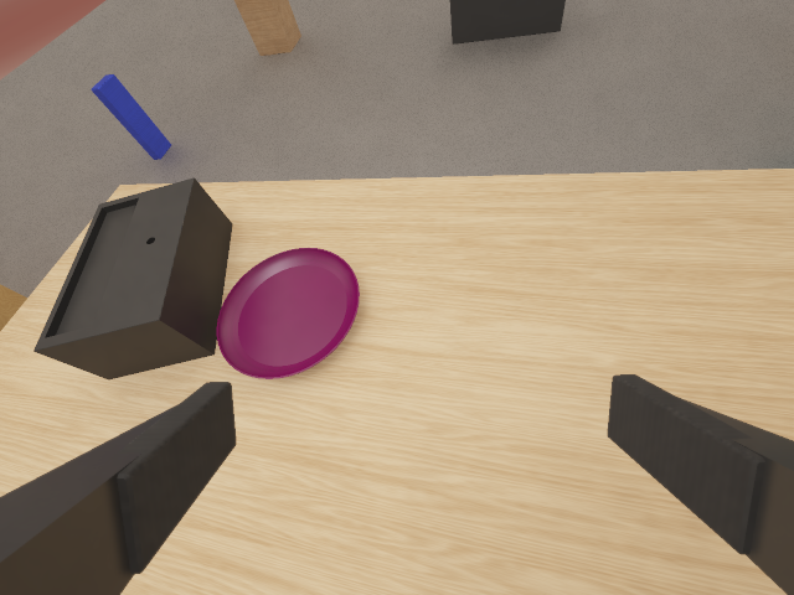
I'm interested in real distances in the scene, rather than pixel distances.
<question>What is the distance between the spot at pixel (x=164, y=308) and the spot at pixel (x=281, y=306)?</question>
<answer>0.104 m</answer>
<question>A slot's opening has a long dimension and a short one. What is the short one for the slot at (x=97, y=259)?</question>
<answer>0.047 m</answer>
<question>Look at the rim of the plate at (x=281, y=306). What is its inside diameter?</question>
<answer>0.149 m</answer>
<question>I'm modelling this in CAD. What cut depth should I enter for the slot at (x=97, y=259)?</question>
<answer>0.008 m</answer>
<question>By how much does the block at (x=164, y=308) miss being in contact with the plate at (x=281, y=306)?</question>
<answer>0.009 m</answer>
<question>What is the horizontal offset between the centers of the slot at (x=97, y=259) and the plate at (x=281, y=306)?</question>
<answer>0.187 m</answer>
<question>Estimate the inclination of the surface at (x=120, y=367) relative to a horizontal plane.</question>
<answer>90 degrees</answer>
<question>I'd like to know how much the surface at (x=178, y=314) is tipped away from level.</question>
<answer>90 degrees</answer>
